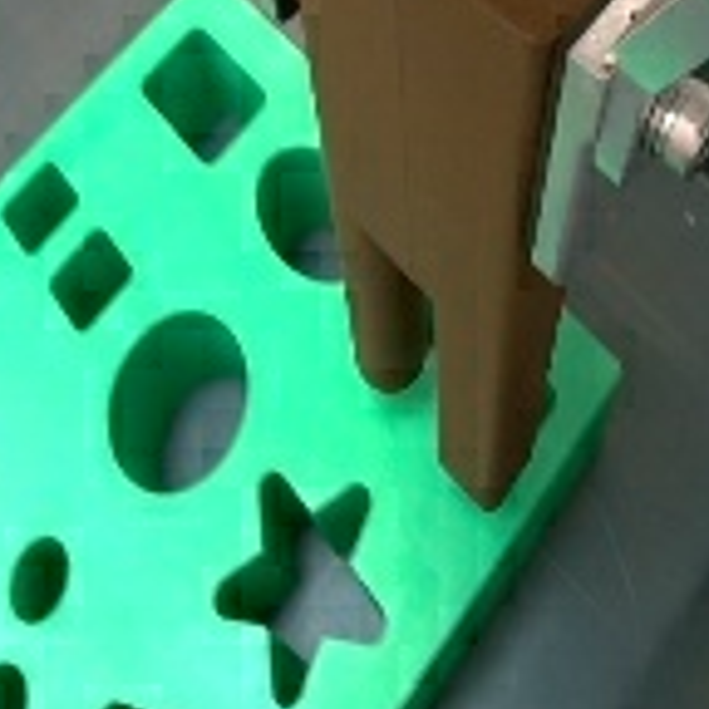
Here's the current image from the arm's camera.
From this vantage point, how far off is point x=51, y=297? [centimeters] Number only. 31.0
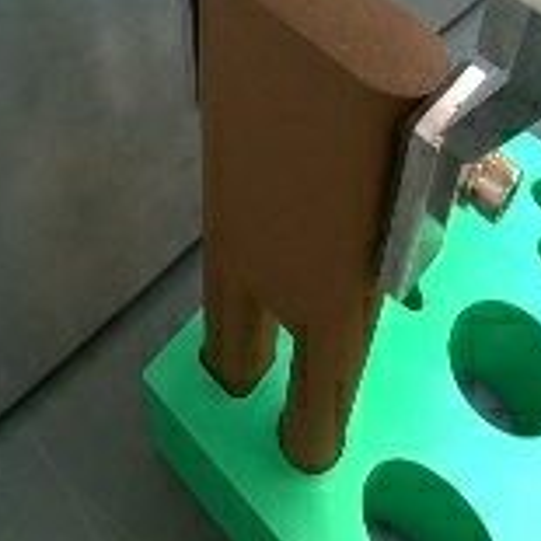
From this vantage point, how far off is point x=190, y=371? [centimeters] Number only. 23.2
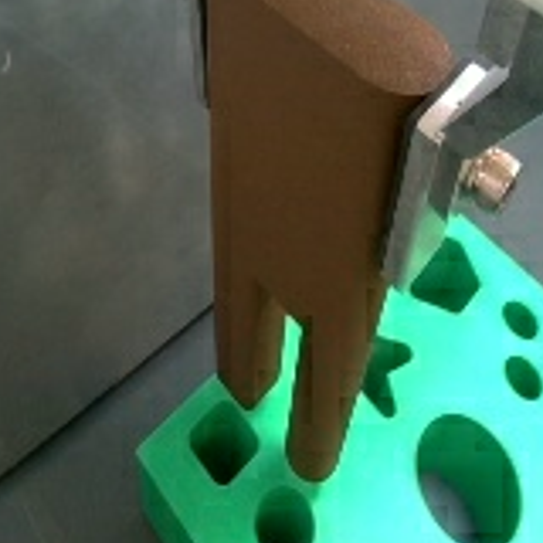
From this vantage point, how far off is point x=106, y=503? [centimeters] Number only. 28.1
